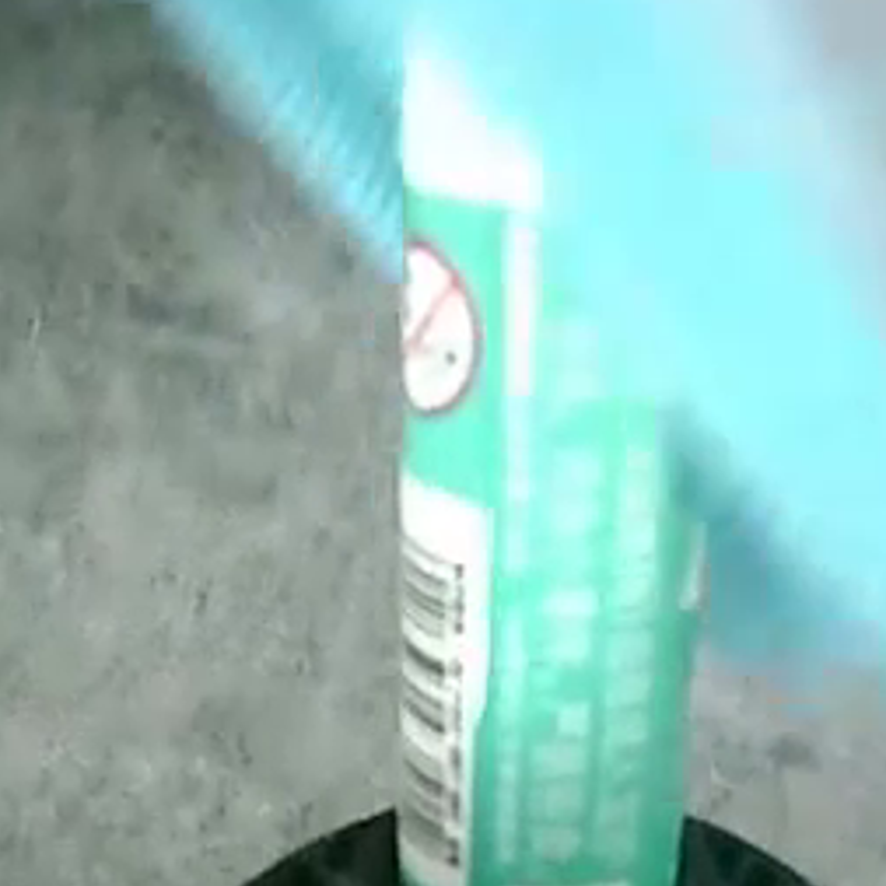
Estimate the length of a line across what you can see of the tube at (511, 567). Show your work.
True size ≈ 2.1 cm
Endpoints: (402, 567), (703, 568)
Size in the image = √((703 - 402)² + (568 - 567)²) = 301 px
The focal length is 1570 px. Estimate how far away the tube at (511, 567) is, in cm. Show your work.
Depth = focal length · true size / size in the image = 1570 · 2.1 / 301 = 11.0 cm
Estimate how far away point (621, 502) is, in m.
0.10
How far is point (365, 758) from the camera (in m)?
0.21
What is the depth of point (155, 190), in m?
0.18
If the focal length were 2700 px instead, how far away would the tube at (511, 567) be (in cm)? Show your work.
Depth = focal length · true size / size in the image = 2700 · 2.1 / 301 = 18.8 cm
